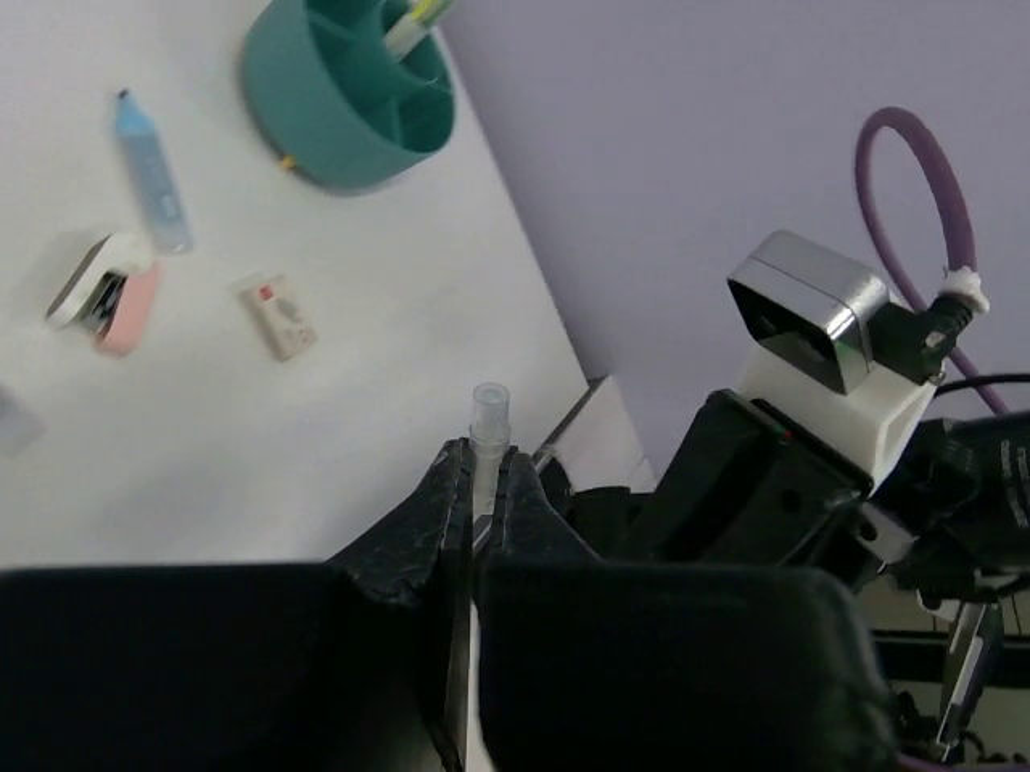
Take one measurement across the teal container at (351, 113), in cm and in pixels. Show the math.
Real span: about 15.9 cm
Edges: (245, 94), (453, 94)
Span in pixels = 453 - 245 = 208 px
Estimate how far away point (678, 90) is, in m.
0.652
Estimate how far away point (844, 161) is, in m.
0.614
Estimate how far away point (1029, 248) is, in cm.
57.1
